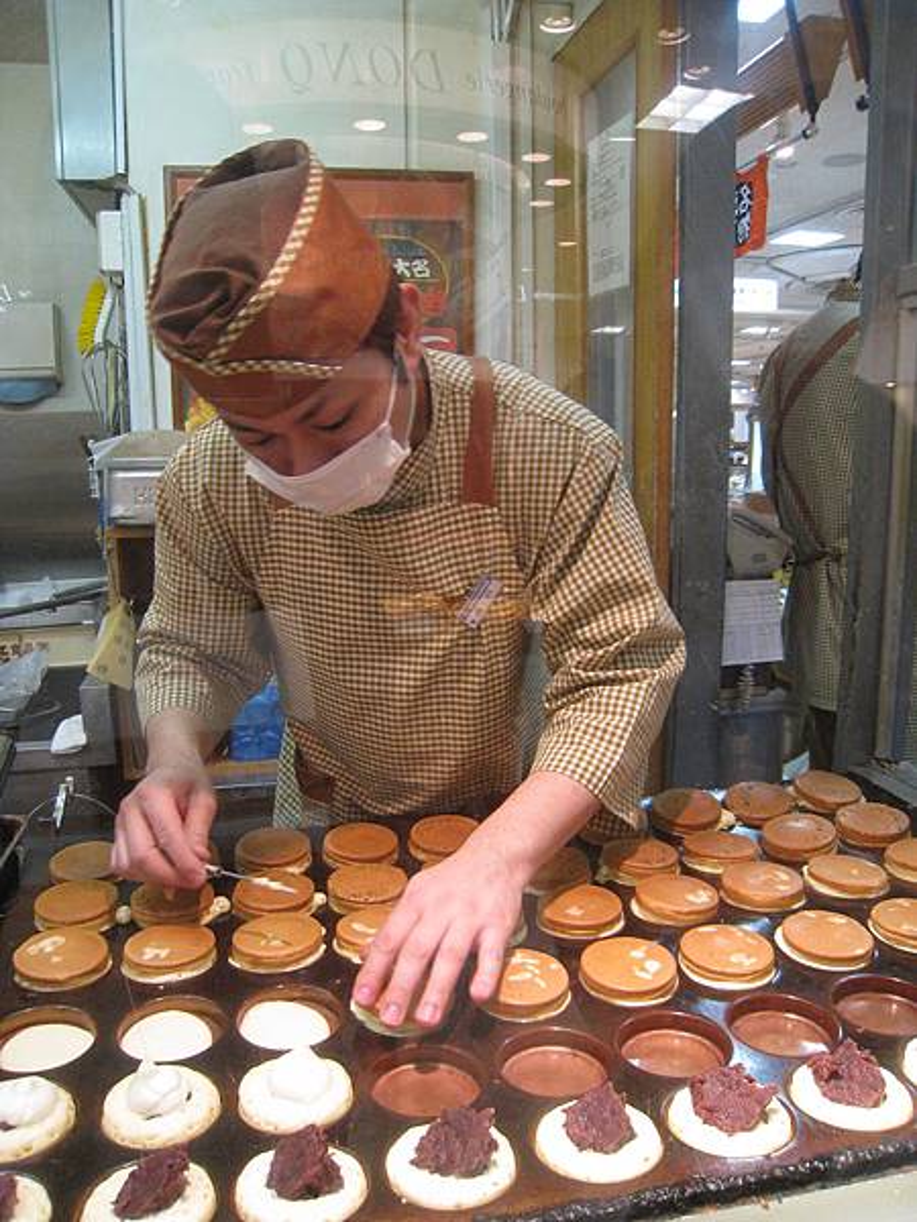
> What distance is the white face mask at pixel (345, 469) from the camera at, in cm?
It's roughly 125.3 cm from the lens.
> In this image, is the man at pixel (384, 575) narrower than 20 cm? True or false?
false
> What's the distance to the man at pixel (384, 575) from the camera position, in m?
1.421 m or so.
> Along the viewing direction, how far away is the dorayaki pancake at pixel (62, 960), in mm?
1255 mm.
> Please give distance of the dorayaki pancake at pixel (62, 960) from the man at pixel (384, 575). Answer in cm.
Somewhere around 44.6 cm.
